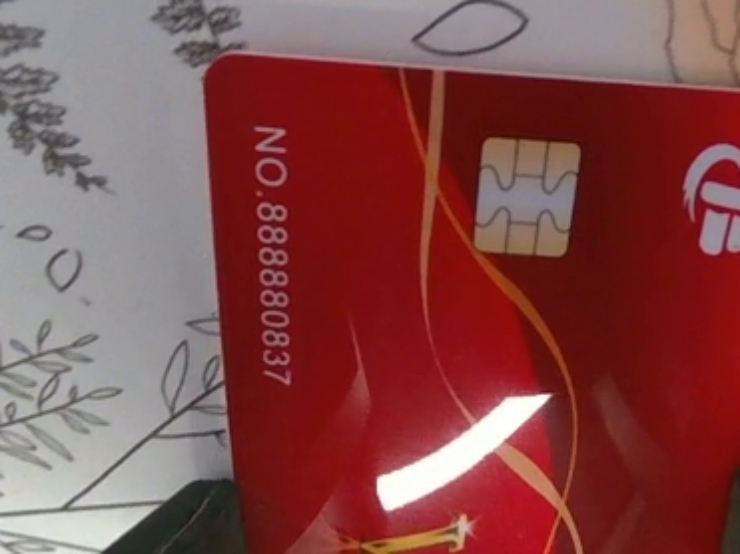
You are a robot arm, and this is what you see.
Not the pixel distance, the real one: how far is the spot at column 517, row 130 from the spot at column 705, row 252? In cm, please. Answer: About 2 centimetres
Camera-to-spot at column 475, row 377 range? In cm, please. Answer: About 9 centimetres
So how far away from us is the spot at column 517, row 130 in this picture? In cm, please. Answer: About 7 centimetres
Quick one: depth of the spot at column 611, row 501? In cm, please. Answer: About 9 centimetres
